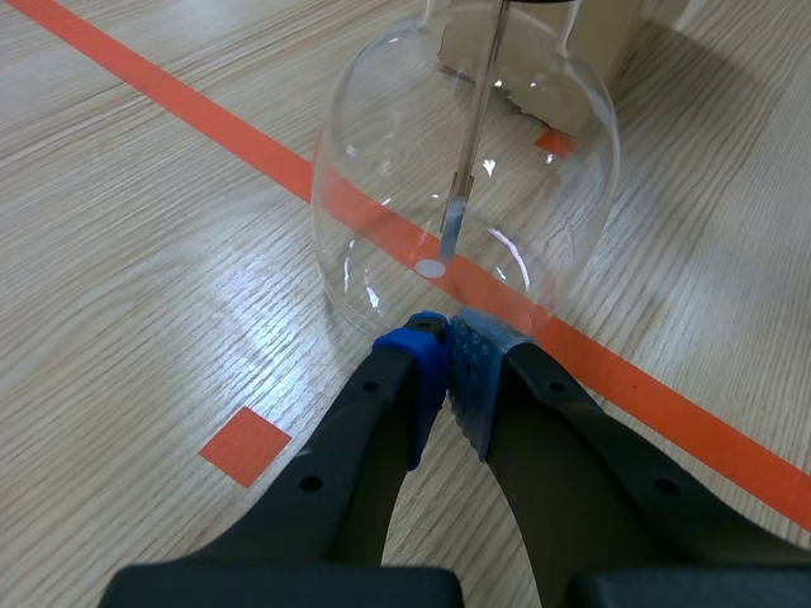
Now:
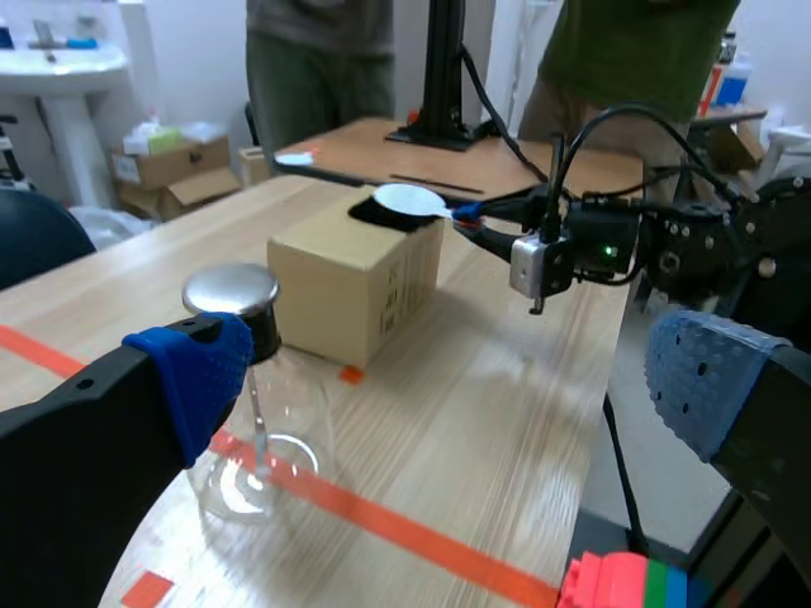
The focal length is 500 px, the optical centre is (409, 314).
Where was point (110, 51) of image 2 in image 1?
out of view
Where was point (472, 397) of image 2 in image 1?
[758, 206]
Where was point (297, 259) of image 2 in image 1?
out of view
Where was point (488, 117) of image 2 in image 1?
out of view
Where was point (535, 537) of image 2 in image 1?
out of view
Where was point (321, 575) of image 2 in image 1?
hidden
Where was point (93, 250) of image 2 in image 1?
out of view
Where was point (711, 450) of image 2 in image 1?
on the gripper
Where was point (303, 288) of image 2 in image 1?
out of view
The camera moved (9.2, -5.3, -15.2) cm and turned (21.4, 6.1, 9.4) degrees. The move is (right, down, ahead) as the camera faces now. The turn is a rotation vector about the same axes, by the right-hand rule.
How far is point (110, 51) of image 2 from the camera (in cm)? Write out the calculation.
Same point in image 1: out of view, so can't triangulate
Depth ≈ 208.0 cm
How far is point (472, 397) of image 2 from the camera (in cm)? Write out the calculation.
Same point in image 1: (758, 206)
Lens distortion: small
Without the rotation = (758, 206) rotated by (-21.4, -6.1, -9.4) degrees = (671, 348)
Disparity in x = 671 - 472 = 199 px
Pixels from centre = 671 - 409 = 262 px
Depth = (focal length × move right - pixels from centre × move ahead) / disparity = (500 × 9.2 - 262 × (-15.2)) / 199 = (4600 - (-3982.4)) / 199 = 8582.4 / 199 = 43.1 cm
